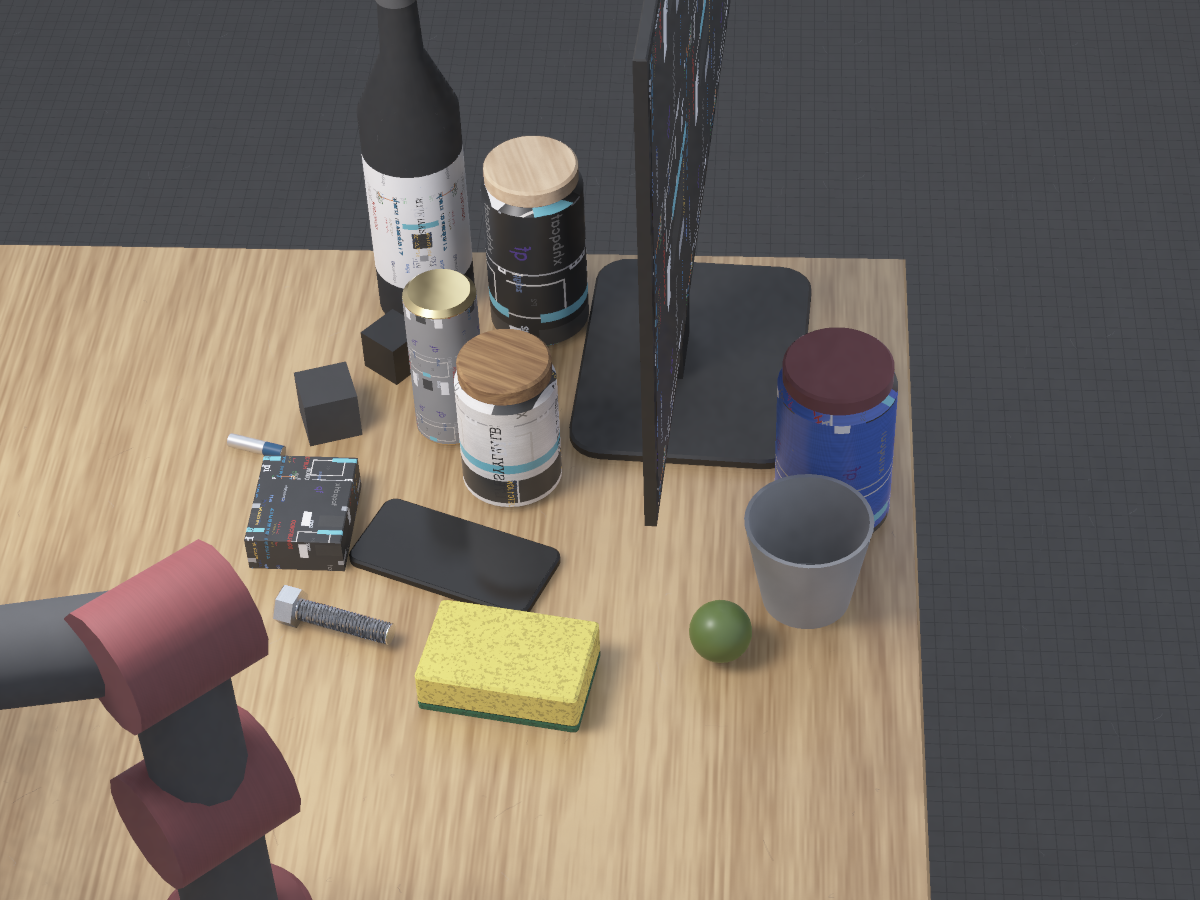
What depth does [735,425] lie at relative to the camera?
1.850 meters

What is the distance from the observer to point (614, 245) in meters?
3.076

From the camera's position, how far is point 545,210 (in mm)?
1836

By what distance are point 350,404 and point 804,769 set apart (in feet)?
1.482

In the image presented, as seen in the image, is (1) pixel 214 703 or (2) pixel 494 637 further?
(2) pixel 494 637

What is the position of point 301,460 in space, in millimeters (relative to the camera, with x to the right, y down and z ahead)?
(-216, 8, 1809)

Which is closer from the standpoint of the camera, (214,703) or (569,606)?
(214,703)

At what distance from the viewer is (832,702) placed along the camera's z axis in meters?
1.674

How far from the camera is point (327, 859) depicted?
5.235 feet

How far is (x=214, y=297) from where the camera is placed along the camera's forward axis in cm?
198.6

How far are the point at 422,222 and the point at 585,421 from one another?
0.637 feet

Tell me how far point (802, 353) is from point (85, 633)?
594 millimetres

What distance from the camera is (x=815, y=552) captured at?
1.753 meters

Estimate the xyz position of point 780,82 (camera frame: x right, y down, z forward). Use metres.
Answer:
(0.238, -0.485, 3.301)

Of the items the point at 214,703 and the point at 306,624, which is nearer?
the point at 214,703

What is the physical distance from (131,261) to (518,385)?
0.446 meters

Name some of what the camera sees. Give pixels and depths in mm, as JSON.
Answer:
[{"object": "jar", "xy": [508, 418], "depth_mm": 1741}, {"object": "box", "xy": [303, 513], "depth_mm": 1771}]

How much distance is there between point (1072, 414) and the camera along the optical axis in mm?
2841
